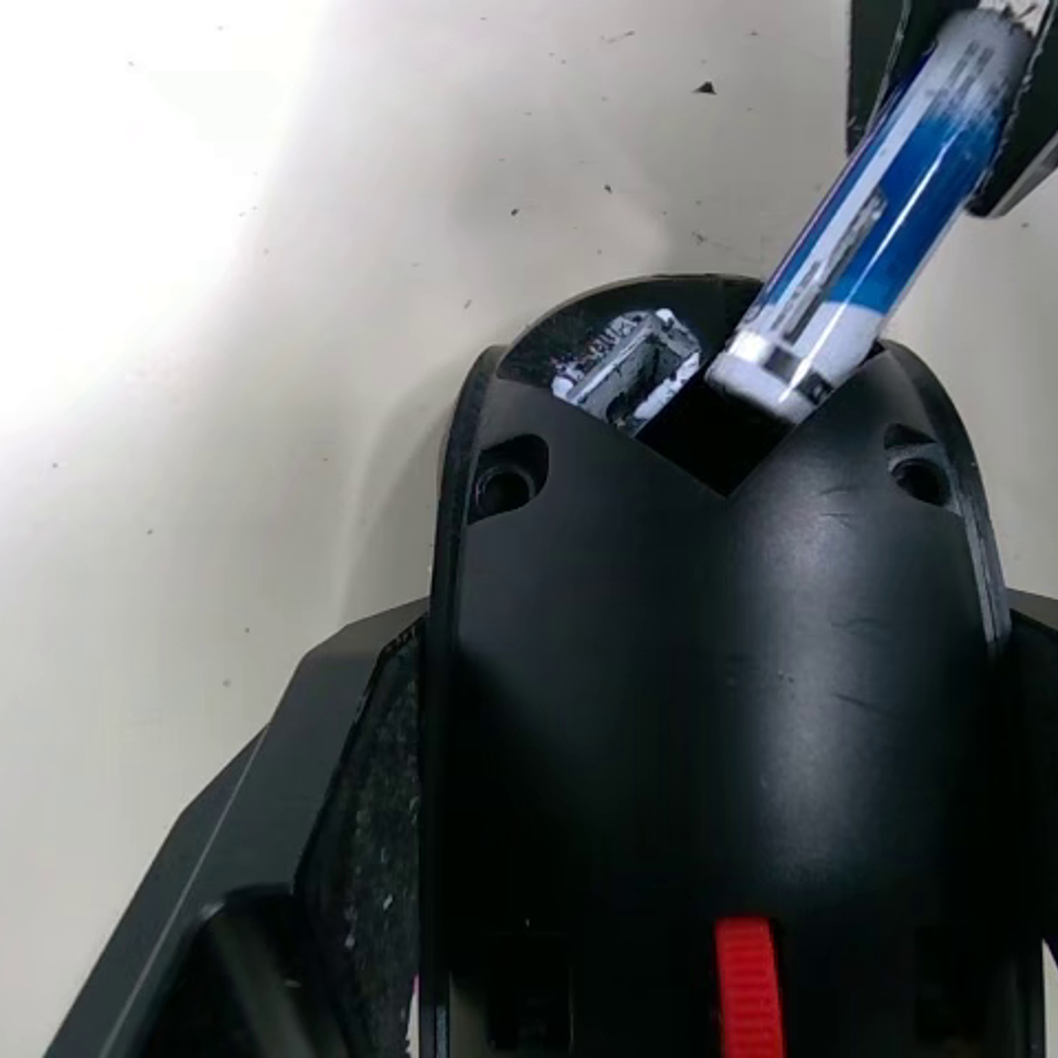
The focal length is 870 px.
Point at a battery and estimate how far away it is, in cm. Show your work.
Pixel: (812, 325)
Edge pixels: (835, 183), (933, 248)
Size in pixels = sqrt((933 - 835)^2 + (248 - 183)^2) = 118 px
Actual size ≈ 1.3 cm
Distance = focal length * actual size / size in pixels = 870 * 1.3 / 118 = 9.6 cm
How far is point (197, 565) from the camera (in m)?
0.122
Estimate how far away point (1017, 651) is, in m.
0.083
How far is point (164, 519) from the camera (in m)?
0.125
